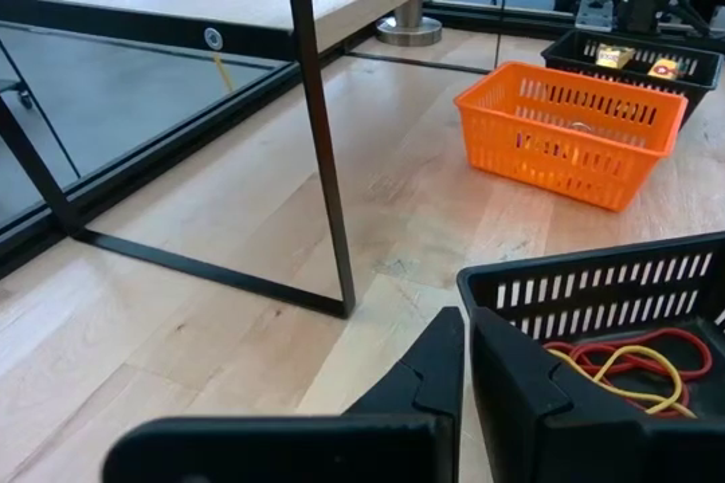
Does the orange bin seen at 571,133 stretch wider than 2 inches?
Yes.

Work out how far the orange bin seen at 571,133 is from the camera's viewpoint. In inches, please.
11.5 inches.

